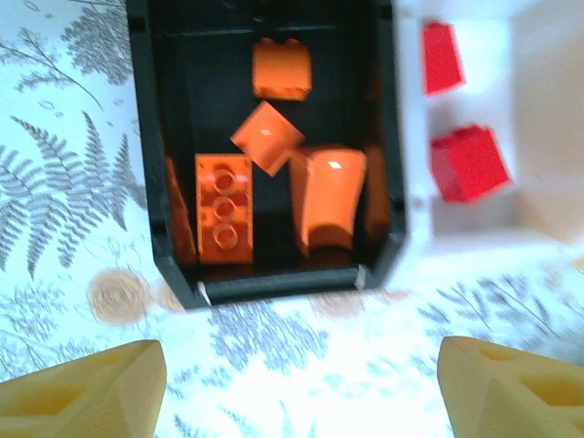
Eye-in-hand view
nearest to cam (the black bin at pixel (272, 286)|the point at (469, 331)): The black bin at pixel (272, 286).
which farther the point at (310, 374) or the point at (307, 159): The point at (310, 374).
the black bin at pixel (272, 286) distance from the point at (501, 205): 6.8 inches.
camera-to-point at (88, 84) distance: 9.3 inches.
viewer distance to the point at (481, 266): 9.0 inches.
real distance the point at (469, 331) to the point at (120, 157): 10.6 inches.
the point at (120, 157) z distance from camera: 9.6 inches.
